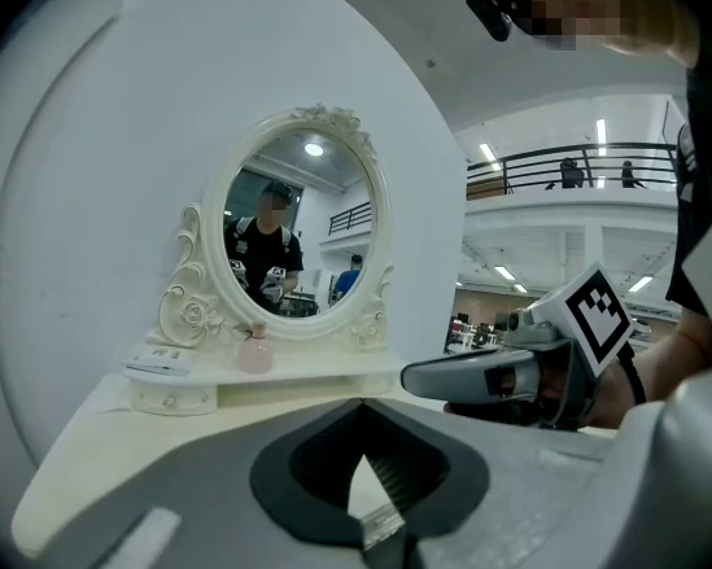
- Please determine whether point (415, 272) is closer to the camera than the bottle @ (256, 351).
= No
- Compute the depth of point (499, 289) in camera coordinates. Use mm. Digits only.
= 4319
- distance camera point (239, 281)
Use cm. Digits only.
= 43.6
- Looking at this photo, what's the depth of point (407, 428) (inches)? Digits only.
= 2.6
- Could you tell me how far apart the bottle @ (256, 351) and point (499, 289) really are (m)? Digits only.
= 5.528
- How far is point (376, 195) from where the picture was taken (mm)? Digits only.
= 632
